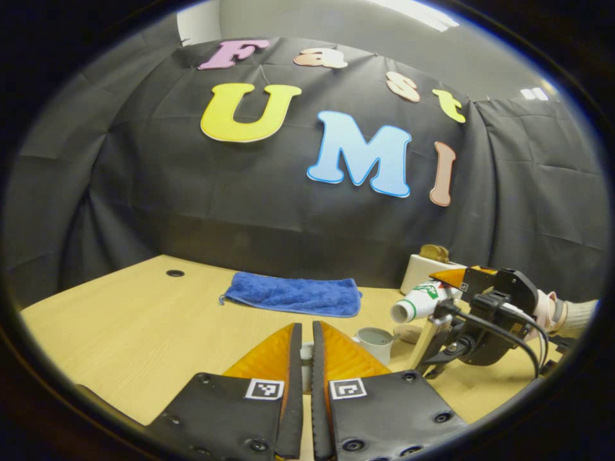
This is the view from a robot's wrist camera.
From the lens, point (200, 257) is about 25.1in away.
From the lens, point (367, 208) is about 27.0in away.
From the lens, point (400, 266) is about 28.5in away.
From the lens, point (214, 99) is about 21.1in away.
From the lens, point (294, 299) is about 18.7in away.
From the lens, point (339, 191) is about 26.5in away.
